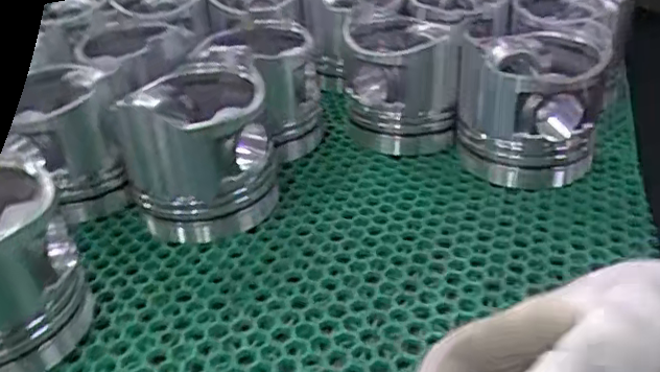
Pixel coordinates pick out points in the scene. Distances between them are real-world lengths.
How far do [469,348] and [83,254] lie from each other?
0.269 m

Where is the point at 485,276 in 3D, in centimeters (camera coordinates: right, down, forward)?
(8.4, 4.9, 33.9)

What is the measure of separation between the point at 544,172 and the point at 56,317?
0.971 ft

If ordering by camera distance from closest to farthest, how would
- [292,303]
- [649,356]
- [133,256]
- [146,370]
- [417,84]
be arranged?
[649,356], [146,370], [292,303], [133,256], [417,84]

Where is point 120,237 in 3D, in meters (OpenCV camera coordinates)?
(-0.128, 0.031, 0.382)

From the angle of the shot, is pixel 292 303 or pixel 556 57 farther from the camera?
pixel 556 57

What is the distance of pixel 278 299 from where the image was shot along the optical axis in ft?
1.084

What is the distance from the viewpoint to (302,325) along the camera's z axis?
31.3 cm

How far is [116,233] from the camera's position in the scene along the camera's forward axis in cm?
38.7

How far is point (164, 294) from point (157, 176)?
70 mm

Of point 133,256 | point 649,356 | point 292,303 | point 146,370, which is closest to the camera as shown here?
point 649,356

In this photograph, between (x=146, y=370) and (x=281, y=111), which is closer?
(x=146, y=370)

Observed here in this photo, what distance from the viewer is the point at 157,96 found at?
0.390 meters

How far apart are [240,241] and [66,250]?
0.325 feet

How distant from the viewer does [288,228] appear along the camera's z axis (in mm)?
382

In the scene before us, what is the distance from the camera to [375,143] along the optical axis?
450 millimetres

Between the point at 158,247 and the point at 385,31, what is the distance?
228 millimetres

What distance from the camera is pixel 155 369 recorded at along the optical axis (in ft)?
0.967

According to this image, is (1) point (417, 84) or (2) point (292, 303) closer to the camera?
(2) point (292, 303)

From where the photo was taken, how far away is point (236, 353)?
0.301 meters

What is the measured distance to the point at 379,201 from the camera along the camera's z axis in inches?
15.86

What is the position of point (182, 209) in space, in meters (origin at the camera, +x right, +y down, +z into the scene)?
(-0.088, 0.014, 0.373)

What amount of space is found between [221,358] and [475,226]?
0.559ft
